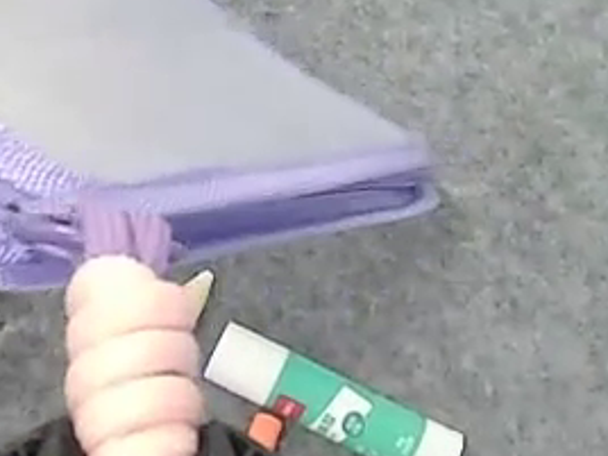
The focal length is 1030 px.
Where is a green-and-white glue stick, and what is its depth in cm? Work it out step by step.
Position in the image: (252, 366)
Edge pixels: (321, 434), (348, 379)
Size in the image = sqrt((348 - 321)^2 + (434 - 379)^2) = 61 px
True size: about 1.9 cm
Depth = focal length * true size / size in the image = 1030 * 1.9 / 61 = 32.1 cm
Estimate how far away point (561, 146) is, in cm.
38.2
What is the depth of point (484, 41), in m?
0.400
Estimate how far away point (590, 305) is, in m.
0.355
